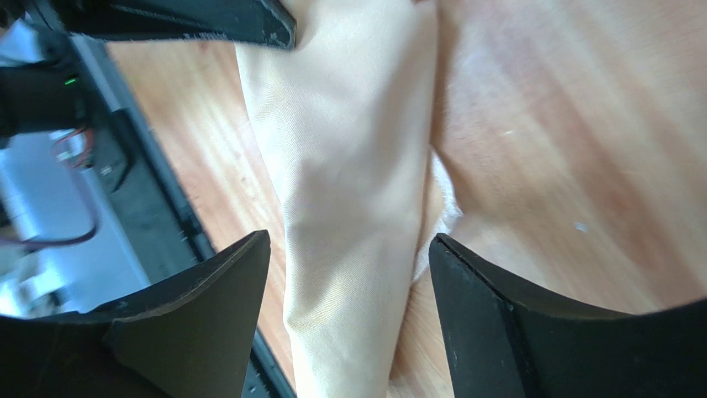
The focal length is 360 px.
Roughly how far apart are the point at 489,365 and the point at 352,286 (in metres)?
0.105

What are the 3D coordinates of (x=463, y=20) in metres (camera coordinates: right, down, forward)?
(0.047, -0.073, 0.146)

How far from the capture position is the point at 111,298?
499 millimetres

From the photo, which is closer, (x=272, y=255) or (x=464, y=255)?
(x=464, y=255)

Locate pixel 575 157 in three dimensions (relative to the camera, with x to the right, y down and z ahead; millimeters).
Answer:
(87, -16, 135)

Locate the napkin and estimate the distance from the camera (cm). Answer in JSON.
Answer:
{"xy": [349, 166], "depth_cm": 17.2}

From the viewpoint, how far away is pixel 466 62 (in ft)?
0.490

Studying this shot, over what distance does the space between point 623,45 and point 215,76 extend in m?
0.229

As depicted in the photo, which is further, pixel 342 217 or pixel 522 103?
pixel 342 217

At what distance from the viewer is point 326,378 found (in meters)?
0.194

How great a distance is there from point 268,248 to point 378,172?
0.063 metres

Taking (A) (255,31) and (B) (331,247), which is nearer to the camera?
(A) (255,31)

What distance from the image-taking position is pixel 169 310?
0.229 ft

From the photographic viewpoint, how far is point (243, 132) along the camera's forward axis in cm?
24.5

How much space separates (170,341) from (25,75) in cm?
39.6

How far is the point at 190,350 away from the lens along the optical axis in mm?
78

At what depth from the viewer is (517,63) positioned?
13.8cm

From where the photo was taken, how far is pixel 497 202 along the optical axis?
0.516 feet
